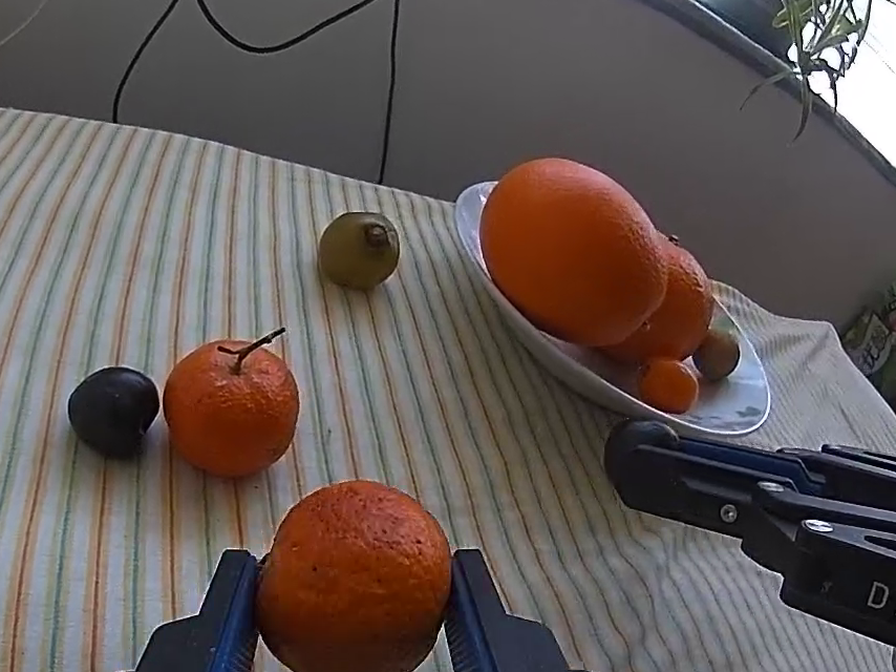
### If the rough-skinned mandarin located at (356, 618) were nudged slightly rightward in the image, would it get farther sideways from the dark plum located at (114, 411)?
yes

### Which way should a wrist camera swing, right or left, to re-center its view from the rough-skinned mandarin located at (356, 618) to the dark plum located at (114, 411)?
left

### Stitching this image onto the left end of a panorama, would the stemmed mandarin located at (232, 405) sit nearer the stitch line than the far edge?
no

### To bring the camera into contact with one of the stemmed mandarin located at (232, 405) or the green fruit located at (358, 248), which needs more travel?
the green fruit

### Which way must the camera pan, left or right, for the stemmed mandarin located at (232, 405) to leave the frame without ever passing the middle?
right

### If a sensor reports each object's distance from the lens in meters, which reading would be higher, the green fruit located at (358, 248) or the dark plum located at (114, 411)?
the green fruit

